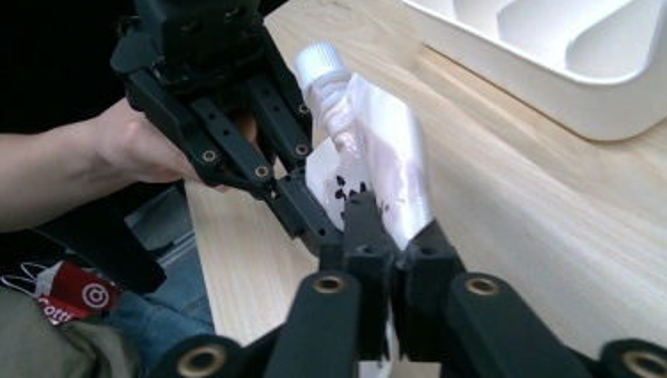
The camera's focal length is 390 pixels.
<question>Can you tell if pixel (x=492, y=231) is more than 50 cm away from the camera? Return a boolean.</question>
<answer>false</answer>
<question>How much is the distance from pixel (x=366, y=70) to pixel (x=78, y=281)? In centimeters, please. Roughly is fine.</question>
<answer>119</answer>
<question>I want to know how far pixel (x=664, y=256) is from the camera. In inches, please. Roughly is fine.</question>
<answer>6</answer>
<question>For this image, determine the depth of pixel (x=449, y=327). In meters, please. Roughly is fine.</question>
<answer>0.07</answer>
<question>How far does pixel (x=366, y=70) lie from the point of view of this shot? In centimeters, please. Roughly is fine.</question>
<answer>37</answer>
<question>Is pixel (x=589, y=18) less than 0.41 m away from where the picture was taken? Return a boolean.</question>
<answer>true</answer>
